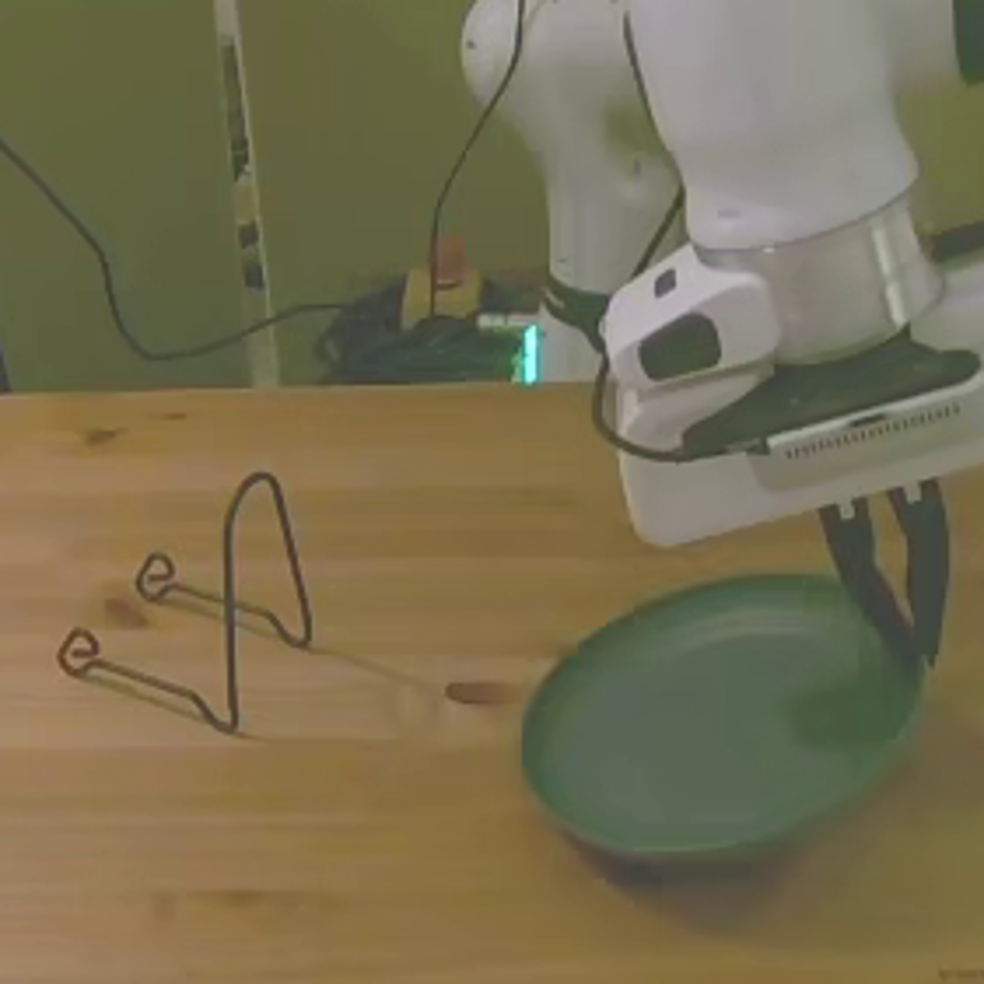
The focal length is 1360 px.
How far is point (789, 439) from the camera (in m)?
0.547
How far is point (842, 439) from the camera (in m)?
0.544
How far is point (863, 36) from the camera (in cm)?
46.0
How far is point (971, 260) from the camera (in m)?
0.519
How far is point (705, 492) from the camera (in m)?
0.563
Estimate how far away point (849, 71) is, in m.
0.459
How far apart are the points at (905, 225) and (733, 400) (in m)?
0.093
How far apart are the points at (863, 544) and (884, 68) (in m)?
0.201
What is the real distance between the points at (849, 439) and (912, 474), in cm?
3.1
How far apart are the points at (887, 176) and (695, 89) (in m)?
0.077
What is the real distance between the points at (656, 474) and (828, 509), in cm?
7.5
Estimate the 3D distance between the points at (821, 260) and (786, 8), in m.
0.088
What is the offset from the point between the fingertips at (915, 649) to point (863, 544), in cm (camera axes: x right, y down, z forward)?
-3.5, -4.9, -3.5
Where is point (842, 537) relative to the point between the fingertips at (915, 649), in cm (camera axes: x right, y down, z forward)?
-4.4, -5.2, -3.5
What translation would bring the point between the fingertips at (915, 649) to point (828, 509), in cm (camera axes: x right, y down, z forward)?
-5.2, -6.3, -4.1
